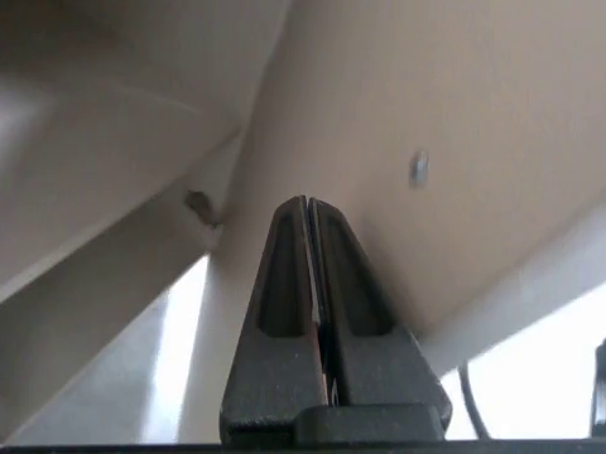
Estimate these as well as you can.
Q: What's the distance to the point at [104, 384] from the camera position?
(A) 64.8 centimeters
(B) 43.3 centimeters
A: (A) 64.8 centimeters
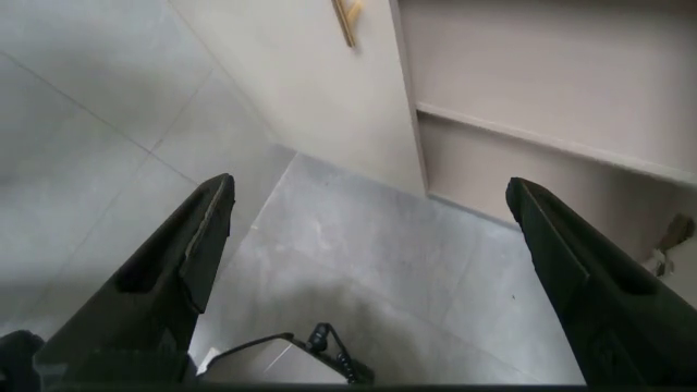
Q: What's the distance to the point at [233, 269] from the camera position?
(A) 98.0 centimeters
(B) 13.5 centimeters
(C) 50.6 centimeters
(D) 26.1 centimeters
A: (A) 98.0 centimeters
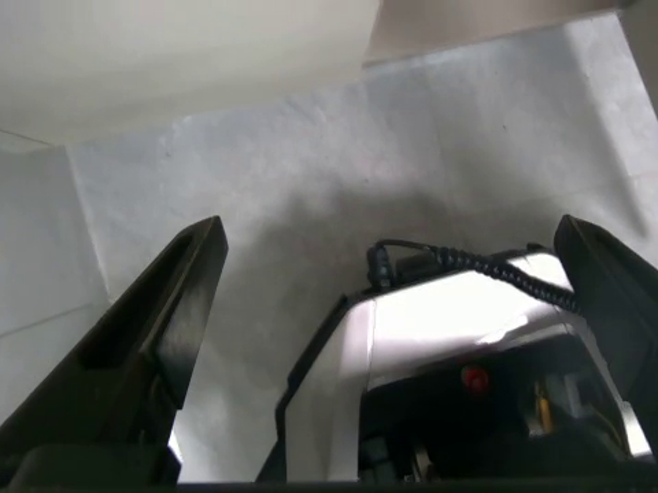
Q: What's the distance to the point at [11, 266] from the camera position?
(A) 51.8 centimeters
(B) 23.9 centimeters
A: (A) 51.8 centimeters
